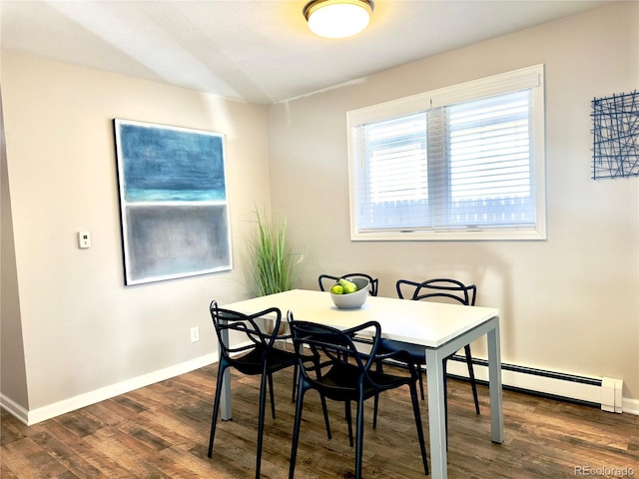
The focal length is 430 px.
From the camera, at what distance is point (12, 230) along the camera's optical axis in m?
2.75

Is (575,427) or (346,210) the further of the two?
(346,210)

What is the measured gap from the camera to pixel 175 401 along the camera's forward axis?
10.1ft

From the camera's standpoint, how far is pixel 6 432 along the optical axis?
2727 mm

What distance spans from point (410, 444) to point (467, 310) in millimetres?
788

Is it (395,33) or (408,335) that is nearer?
(408,335)

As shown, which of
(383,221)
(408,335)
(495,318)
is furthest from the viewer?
(383,221)

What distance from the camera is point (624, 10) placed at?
8.06ft

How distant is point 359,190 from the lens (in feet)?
12.3

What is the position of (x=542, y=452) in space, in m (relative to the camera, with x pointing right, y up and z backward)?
(1.13, -1.08, -2.19)

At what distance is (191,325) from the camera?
3.76m

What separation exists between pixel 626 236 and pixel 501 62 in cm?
136

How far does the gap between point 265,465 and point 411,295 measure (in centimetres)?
178

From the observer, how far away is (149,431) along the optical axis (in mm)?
2641

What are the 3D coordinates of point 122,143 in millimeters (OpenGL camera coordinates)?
(-1489, 728, -3256)

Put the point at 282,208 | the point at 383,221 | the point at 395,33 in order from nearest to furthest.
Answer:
the point at 395,33 → the point at 383,221 → the point at 282,208

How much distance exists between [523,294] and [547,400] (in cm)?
69

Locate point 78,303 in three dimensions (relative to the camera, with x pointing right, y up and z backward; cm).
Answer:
(-171, -46, -305)

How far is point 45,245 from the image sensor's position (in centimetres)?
288

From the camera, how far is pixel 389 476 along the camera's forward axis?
205 centimetres

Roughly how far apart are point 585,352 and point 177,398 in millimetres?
2770

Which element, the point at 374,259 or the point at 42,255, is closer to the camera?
the point at 42,255

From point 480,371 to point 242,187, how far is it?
2.64 m
